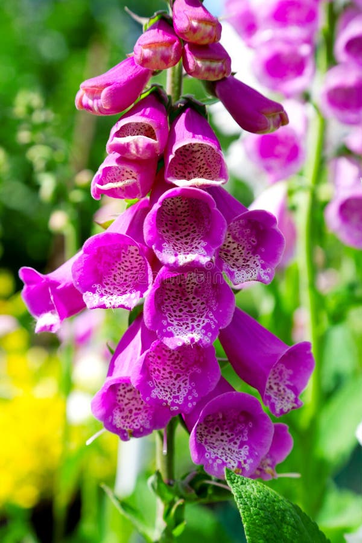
[request] Please tell me the depth of the flower bud seen at column 158, row 47 as seen from the camera. Reply in plain English.
[reply] As far as I can tell, the flower bud seen at column 158, row 47 is 0.323m from the camera.
[request] Length of the straight line joining the flower bud seen at column 158, row 47 and the green leaf seen at column 161, row 487? Reply in plain English.
[reply] As the crow flies, the flower bud seen at column 158, row 47 to the green leaf seen at column 161, row 487 is 0.166m.
[request] Give me the range from the camera to the green leaf seen at column 161, row 487. Reply in plain English.
[reply] Along the camera's viewing axis, the green leaf seen at column 161, row 487 is 0.356m out.
[request] What's the camera depth reading for the drooping flower bell seen at column 125, row 394? Reply in plain English.
[reply] The photo places the drooping flower bell seen at column 125, row 394 at a depth of 0.347m.
[request] In three-dimensional space, how far apart are the spot at column 288, row 39 and the drooping flower bell seen at column 125, row 394? Reply in plain English.
[reply] The estimated distance from the drooping flower bell seen at column 125, row 394 to the spot at column 288, row 39 is 0.265m.
[request] Estimate the camera's range to the spot at column 111, row 79. Reply in plain English.
[reply] The distance from the camera to the spot at column 111, row 79 is 0.335m.
[request] Depth of the spot at column 203, row 58 from the viewer? Reply in plain English.
[reply] The range from the camera to the spot at column 203, row 58 is 0.326m.
